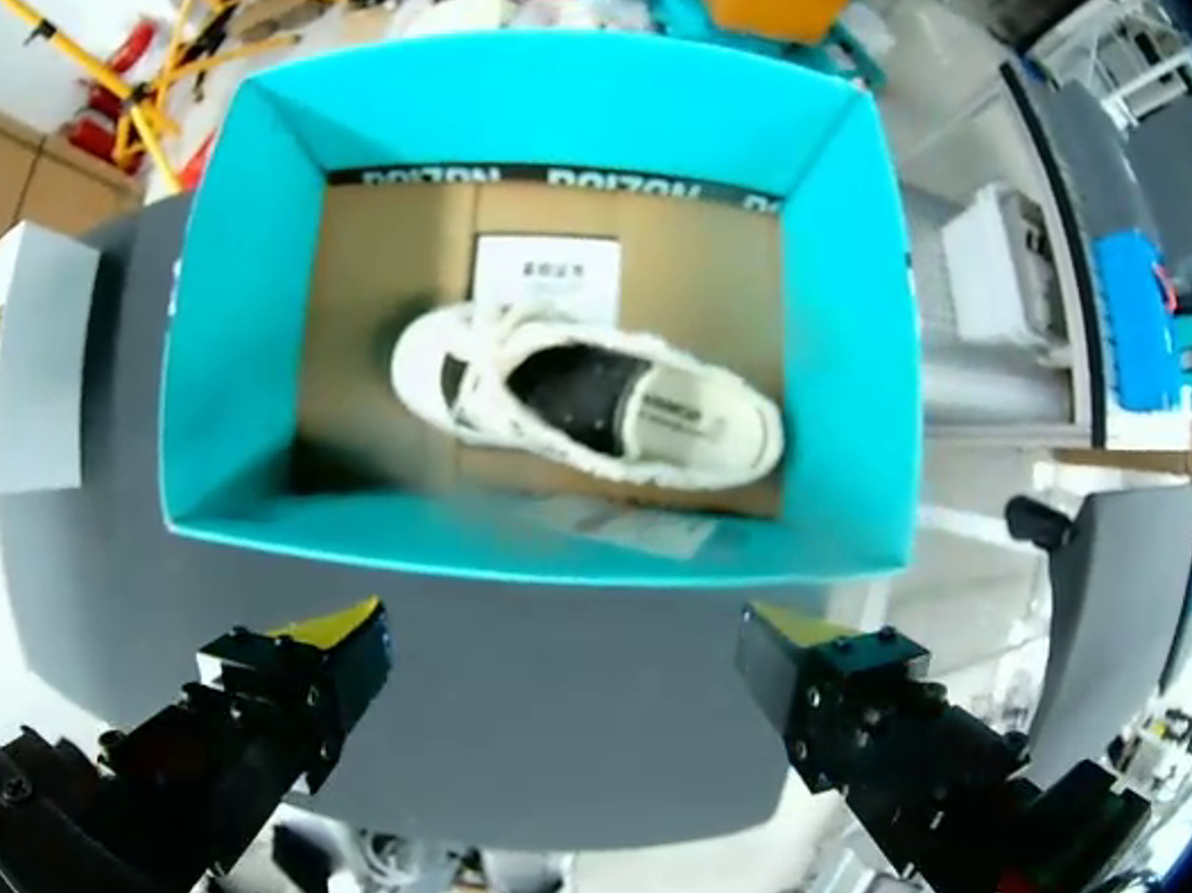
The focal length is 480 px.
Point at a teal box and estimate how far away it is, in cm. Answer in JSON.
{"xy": [333, 111], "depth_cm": 24.3}
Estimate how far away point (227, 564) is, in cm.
34.7
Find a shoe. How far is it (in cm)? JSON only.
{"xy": [620, 405], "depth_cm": 26.1}
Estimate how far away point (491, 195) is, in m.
0.339
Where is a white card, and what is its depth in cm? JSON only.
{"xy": [571, 274], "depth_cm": 34.2}
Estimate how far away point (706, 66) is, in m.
0.204
